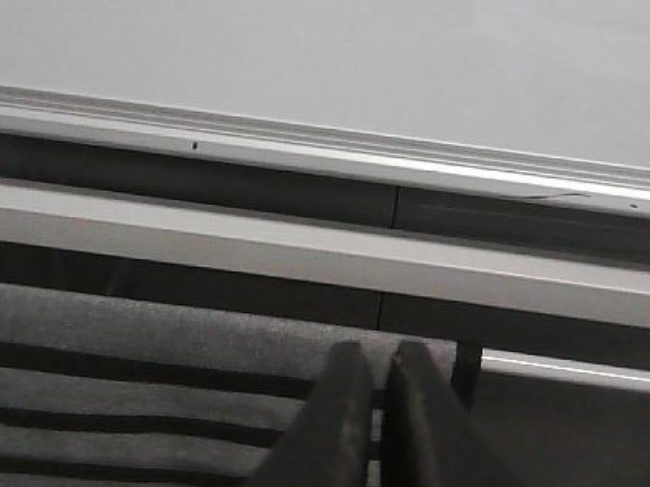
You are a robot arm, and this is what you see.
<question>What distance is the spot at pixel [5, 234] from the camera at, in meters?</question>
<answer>0.332 m</answer>
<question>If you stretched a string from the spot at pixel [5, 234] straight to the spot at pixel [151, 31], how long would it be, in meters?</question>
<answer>0.118 m</answer>
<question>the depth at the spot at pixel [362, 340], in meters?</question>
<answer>0.345 m</answer>
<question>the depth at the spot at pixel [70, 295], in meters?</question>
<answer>0.359 m</answer>
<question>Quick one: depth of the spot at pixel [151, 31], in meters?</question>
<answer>0.269 m</answer>
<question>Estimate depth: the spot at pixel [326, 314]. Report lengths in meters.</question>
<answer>0.351 m</answer>
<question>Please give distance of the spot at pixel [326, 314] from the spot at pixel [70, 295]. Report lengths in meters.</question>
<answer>0.115 m</answer>
